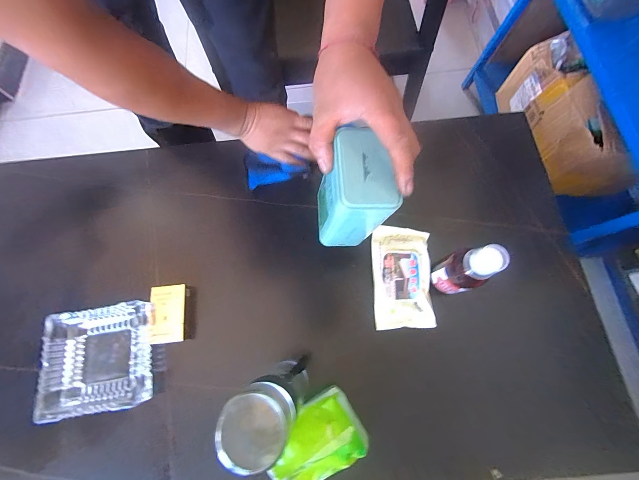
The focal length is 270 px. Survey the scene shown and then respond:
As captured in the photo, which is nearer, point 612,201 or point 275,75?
point 275,75

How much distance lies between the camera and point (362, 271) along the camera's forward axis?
2.620ft

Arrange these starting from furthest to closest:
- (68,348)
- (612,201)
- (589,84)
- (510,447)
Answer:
(612,201) → (589,84) → (510,447) → (68,348)

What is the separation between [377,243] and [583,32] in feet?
2.58

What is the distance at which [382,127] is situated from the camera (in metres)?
0.24

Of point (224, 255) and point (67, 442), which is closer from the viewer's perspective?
point (67, 442)

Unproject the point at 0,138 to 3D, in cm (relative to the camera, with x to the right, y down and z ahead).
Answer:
(-131.6, -41.8, 111.4)

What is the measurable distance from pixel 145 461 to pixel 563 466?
0.65 meters

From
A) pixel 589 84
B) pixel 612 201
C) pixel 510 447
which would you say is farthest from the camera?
pixel 612 201

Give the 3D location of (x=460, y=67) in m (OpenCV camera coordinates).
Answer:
(0.677, -0.827, 1.294)

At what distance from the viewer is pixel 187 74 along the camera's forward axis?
36.9 centimetres

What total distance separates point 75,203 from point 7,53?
3.997 ft

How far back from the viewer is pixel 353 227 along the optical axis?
0.991 feet

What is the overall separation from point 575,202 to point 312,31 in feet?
3.11

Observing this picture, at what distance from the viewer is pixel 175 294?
1.442 ft

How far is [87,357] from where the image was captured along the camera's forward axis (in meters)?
0.44

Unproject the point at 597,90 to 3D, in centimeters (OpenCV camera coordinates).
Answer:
(65.7, -35.4, 63.8)

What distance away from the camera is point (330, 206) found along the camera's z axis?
29.4cm

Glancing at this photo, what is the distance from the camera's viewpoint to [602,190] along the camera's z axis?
75.3 cm

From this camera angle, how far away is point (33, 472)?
384 millimetres

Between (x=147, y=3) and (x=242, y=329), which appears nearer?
(x=147, y=3)

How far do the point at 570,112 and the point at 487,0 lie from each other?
72.7cm

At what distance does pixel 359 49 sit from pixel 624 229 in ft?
3.02
